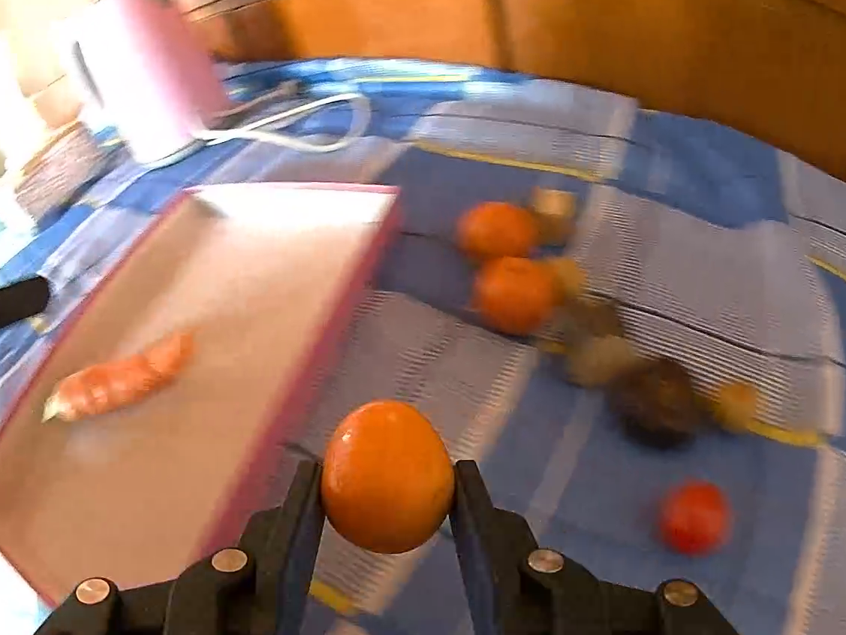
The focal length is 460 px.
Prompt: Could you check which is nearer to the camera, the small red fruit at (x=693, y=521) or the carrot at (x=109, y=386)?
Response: The small red fruit.

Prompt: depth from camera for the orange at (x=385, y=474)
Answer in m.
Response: 0.101 m.

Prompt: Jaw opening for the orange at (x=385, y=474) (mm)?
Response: 32 mm.

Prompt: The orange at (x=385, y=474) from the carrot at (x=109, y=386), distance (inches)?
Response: 7.8 in.

